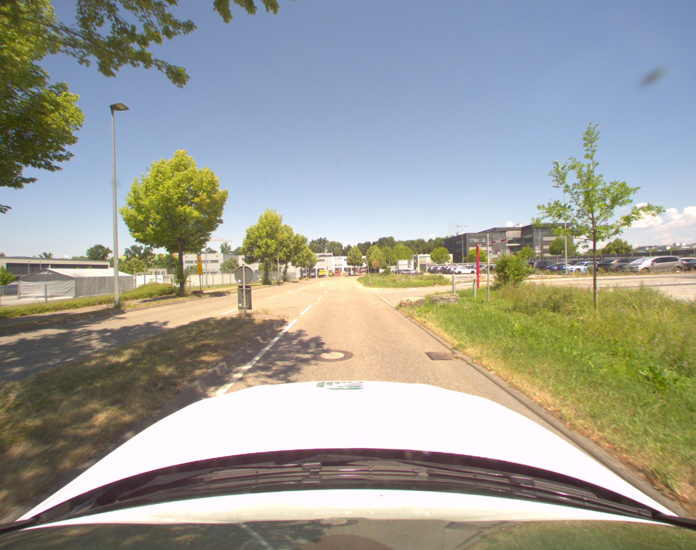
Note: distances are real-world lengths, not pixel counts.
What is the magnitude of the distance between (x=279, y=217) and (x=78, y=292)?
33.4 meters

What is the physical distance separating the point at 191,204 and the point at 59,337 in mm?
10964

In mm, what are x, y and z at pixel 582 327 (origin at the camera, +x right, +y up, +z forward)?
(4691, -1034, 6110)

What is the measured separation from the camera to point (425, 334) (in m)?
7.26

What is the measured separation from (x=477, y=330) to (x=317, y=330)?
12.6ft

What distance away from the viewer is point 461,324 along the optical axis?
7530 millimetres

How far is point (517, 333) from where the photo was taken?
6.14 metres

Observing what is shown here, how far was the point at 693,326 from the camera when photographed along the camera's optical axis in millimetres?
5286

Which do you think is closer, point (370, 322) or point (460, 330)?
point (460, 330)

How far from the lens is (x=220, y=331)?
22.2 feet

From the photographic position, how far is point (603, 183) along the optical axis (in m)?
7.23

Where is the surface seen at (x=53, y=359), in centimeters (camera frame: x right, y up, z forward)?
(-530, -149, 505)

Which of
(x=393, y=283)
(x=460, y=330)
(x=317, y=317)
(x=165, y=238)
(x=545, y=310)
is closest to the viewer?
(x=460, y=330)

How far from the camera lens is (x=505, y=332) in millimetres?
6283

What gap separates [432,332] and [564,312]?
12.3ft

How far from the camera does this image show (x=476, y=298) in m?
12.9

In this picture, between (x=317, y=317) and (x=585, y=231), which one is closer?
(x=585, y=231)

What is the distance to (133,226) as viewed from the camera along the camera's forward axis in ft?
45.7

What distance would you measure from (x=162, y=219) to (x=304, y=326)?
34.6 ft

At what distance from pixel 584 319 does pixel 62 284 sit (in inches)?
2290

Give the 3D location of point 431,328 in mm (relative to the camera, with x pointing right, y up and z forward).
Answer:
(2096, -1356, 7624)

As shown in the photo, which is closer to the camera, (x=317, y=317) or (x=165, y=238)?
(x=317, y=317)

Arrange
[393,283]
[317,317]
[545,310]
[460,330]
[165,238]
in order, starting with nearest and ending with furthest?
[460,330] → [545,310] → [317,317] → [165,238] → [393,283]
